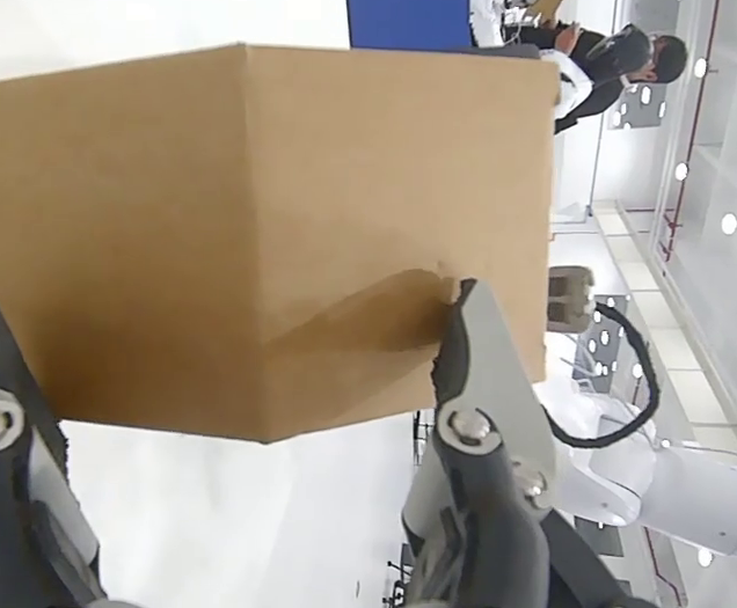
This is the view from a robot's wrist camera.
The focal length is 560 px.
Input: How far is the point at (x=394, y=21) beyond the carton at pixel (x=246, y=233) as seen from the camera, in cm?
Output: Compared with the carton at pixel (x=246, y=233), the point at (x=394, y=21) is farther from the lens by 97.2 cm.
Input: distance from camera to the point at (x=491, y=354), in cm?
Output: Judging by eye, the point at (x=491, y=354) is 10.8 cm from the camera.
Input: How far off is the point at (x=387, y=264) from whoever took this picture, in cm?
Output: The distance from the camera to the point at (x=387, y=264) is 12.0 cm.
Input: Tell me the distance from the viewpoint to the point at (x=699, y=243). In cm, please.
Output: From where the picture was taken, the point at (x=699, y=243) is about 687.1 cm away.
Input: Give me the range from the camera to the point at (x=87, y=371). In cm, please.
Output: The point at (x=87, y=371) appears at a camera distance of 11.6 cm.
